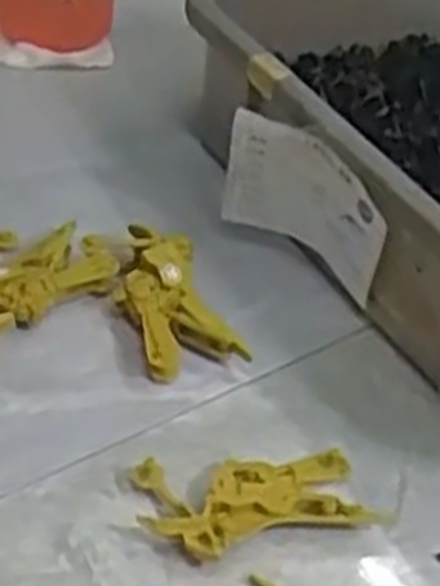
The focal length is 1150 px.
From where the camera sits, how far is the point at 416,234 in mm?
555

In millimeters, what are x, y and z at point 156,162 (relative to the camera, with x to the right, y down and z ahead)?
(-38, -78, 685)

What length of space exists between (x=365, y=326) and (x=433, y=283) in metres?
0.07

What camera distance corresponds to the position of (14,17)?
0.79 meters

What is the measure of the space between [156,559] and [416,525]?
11.5cm

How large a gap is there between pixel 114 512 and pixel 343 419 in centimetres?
12.7

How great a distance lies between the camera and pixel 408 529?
509mm

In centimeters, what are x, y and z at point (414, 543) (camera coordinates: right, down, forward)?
(8.3, 10.7, 50.5)

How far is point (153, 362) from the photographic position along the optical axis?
0.56 metres

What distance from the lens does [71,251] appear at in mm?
607

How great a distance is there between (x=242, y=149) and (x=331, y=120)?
0.05 metres

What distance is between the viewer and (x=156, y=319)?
0.57 m

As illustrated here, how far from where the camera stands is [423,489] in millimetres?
533

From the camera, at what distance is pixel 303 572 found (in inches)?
19.26

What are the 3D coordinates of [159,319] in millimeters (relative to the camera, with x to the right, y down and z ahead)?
(-31, 13, 576)

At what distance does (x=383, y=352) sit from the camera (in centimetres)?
60.3
